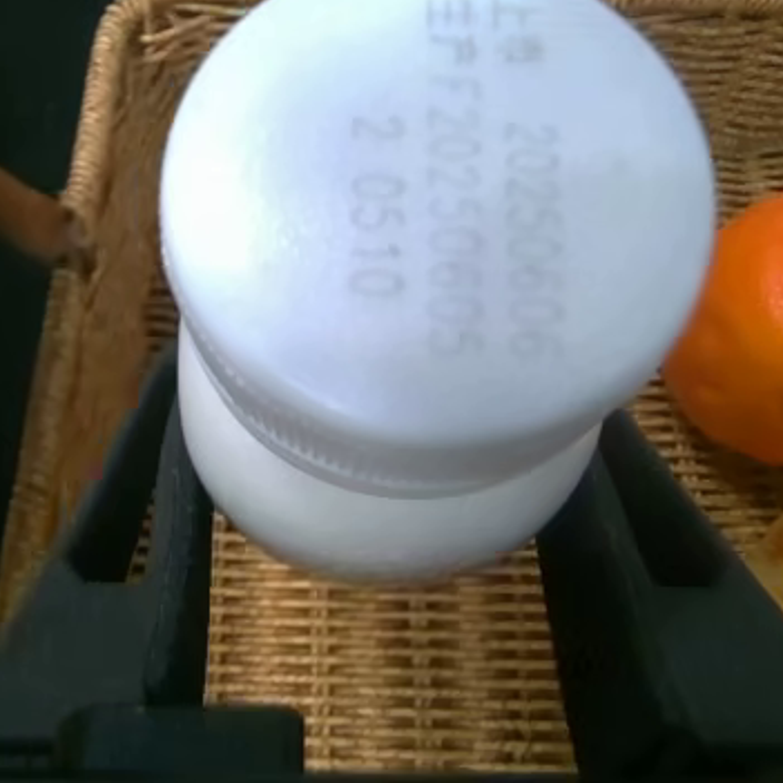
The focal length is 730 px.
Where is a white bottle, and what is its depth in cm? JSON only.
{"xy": [438, 217], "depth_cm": 6.4}
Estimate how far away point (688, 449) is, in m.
0.232
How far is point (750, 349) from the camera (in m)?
0.182
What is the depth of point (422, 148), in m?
0.066
